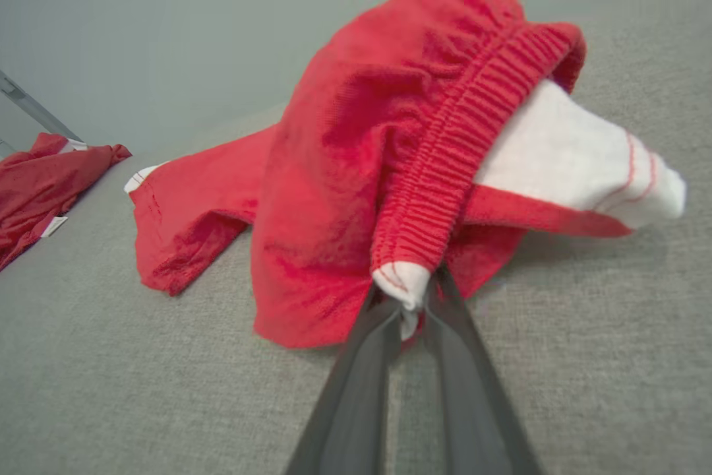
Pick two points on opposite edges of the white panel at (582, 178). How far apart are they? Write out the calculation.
Physical size: about 5.0 cm
Opposite edges: (505, 126), (650, 223)
Size in pixels = sqrt((650 - 505)^2 + (223 - 126)^2) = 174 px
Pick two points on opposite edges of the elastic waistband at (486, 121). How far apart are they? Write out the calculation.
Physical size: about 9.1 cm
Opposite edges: (374, 268), (561, 23)
Size in pixels = sqrt((561 - 374)^2 + (268 - 23)^2) = 308 px
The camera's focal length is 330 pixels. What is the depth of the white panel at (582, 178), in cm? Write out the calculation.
Distance = focal length * physical size / size in pixels = 330 * 5.0 / 174 = 9.5 cm
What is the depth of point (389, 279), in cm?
8.6
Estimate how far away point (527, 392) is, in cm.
9.1
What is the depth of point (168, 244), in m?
0.17
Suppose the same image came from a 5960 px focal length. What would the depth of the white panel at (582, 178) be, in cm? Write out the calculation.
Distance = focal length * physical size / size in pixels = 5960 * 5.0 / 174 = 171.3 cm
